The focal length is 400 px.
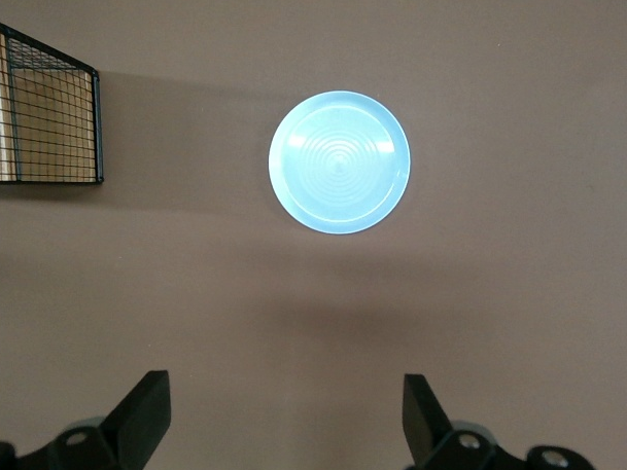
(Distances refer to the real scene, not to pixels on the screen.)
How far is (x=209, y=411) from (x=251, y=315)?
0.565ft

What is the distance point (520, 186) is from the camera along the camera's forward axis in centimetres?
52.5

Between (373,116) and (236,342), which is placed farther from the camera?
(236,342)

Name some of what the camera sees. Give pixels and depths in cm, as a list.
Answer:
- plate (340,164): 53.8 cm

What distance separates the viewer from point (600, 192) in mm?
517

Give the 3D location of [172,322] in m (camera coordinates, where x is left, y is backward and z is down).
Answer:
(0.210, -0.591, 0.130)

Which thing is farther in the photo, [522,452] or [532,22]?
[522,452]

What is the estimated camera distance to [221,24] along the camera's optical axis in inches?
20.81

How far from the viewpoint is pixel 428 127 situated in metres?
0.525

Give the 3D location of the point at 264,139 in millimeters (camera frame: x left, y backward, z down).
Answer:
(67, -546, -131)

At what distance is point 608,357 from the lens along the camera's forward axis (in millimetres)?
545

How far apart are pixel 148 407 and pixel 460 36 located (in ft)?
1.788

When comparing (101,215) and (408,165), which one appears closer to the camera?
(408,165)

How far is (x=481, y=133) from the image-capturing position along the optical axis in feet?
1.707

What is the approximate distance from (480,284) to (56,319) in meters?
0.631

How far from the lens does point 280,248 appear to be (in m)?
0.564

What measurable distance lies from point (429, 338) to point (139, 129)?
50.5cm

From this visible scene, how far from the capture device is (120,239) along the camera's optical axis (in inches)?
22.87
